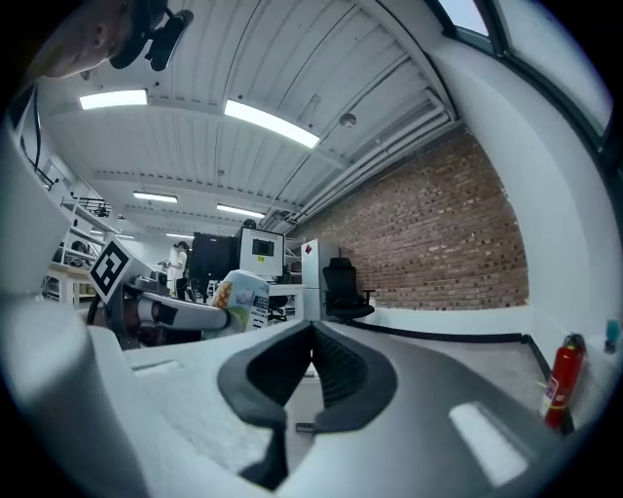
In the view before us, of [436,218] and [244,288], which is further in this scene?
[436,218]

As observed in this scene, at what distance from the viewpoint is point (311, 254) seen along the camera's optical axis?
2.589m

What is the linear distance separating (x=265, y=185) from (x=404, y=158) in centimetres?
274.9

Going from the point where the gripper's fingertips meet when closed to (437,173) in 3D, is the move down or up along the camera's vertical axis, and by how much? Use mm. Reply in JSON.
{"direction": "up", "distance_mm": 1001}

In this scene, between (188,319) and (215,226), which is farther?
(215,226)

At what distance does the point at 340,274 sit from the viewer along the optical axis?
2102 millimetres

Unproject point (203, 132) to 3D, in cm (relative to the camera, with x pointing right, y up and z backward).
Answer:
(-165.9, 173.9, -155.0)

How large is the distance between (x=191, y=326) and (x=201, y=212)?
497.4 centimetres

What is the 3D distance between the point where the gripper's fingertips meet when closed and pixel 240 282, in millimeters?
100

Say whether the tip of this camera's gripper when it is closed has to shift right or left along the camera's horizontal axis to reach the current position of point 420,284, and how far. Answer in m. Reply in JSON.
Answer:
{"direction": "right", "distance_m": 1.324}

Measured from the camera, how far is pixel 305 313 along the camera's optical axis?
255.1cm

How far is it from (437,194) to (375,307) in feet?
5.911

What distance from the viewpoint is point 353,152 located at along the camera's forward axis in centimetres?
223.3

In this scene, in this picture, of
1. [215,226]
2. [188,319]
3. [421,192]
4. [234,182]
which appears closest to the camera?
[188,319]

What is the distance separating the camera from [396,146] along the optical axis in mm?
1629

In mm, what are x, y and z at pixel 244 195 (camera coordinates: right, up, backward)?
(-1640, 1254, -3178)

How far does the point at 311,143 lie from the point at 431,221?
1.828 m

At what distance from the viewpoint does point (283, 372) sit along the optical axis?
75 millimetres

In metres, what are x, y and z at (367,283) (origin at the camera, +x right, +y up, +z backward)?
(0.860, -0.576, -2.237)

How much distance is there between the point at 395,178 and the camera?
6.395 feet

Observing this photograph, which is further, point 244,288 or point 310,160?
point 310,160

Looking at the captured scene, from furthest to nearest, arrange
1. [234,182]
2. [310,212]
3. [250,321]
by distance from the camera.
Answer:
[310,212] > [234,182] > [250,321]

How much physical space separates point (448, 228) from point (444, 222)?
0.279ft

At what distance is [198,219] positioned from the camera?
3776mm

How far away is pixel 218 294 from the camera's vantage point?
15.9cm

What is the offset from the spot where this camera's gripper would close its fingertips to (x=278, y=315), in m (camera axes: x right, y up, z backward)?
(-0.665, -1.253, -2.514)

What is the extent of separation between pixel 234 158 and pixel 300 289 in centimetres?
256.0
